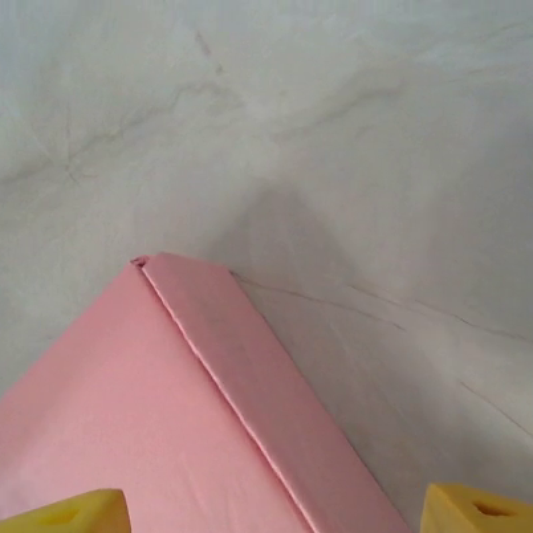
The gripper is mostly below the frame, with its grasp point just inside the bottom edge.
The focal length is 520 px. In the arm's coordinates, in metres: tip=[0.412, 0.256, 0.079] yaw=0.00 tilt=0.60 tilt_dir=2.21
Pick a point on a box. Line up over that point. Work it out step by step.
Box: at (170, 398)
Where the gripper would land: (347, 451)
Offset right in the image ≈ -0.037 m
Offset up in the image ≈ 0.017 m
Image right, in the arm's axes = (cos(yaw), sin(yaw)) = (cos(0.00), sin(0.00)) = (1.000, 0.000)
Image up, in the arm's axes = (-sin(yaw), cos(yaw)) = (0.000, 1.000)
Move = offset right × image right + offset up × image up = -0.037 × (1.000, 0.000) + 0.017 × (0.000, 1.000) = (-0.037, 0.017) m
Target = tip + move = (0.412, 0.256) + (-0.037, 0.017) = (0.375, 0.273) m
Distance to move = √((-0.037)² + 0.017²) = 0.041 m
Lined up already (within 0.02 m)? 0.041 ≥ 0.02, so no
